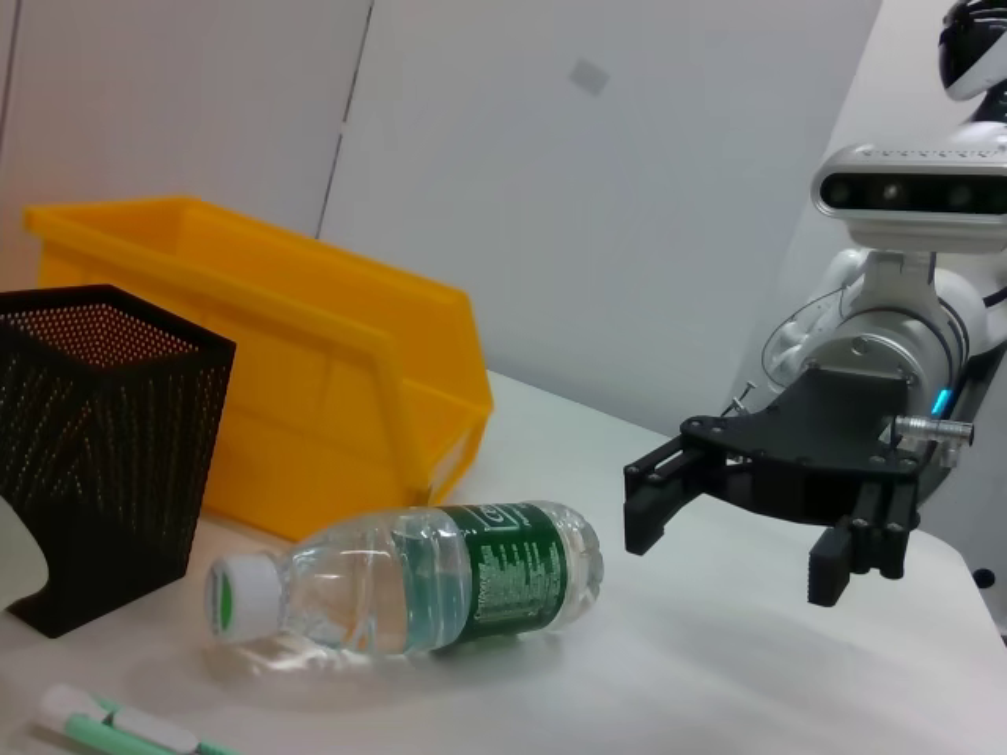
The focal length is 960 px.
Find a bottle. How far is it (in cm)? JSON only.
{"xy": [406, 581], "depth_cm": 37.8}
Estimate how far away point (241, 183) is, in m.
0.724
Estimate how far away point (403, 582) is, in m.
0.377
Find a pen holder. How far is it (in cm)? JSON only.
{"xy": [114, 386], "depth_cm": 32.9}
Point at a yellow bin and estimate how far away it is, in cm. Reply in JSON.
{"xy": [357, 408], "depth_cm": 43.1}
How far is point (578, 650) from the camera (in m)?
0.455
